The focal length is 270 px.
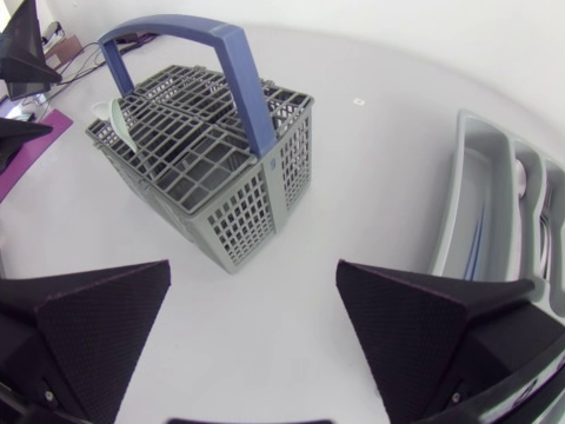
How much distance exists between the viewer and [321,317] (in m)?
0.233

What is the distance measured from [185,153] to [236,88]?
0.075 m

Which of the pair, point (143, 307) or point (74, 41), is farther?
point (74, 41)

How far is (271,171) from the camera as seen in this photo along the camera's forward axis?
0.654 ft

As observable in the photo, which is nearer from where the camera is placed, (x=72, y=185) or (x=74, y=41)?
(x=72, y=185)

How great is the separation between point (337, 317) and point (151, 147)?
224 millimetres

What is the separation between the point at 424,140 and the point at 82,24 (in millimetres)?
2135

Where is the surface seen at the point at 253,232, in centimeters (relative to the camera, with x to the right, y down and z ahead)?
(-2.5, 1.8, 23.6)

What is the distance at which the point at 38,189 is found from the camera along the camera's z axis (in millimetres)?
375

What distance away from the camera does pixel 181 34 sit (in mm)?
123

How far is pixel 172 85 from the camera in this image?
259 millimetres

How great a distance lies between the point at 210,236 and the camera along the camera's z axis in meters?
0.183

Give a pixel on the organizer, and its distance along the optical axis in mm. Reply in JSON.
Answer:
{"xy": [479, 201], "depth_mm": 277}

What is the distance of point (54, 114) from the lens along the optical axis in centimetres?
54.9

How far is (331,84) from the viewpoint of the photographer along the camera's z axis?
0.435 meters

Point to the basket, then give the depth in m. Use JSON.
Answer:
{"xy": [208, 165], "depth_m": 0.182}

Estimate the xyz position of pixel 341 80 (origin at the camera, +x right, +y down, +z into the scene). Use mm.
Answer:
(113, -237, 440)

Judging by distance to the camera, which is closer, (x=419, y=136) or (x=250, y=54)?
(x=250, y=54)

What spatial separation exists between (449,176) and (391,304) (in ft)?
1.023
